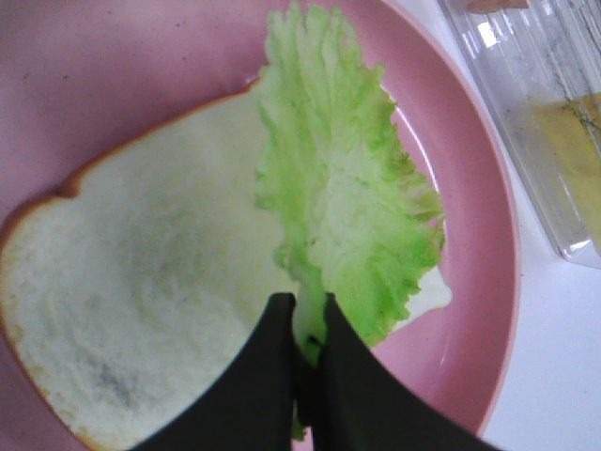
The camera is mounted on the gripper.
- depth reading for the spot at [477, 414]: 17.4 centimeters.
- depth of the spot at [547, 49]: 17.5 centimeters.
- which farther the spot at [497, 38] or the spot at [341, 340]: The spot at [497, 38].
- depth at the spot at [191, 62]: 16.0 centimeters.
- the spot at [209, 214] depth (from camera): 13.9 centimeters.
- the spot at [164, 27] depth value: 15.4 centimeters.
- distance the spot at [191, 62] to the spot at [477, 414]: 16.4 centimeters.
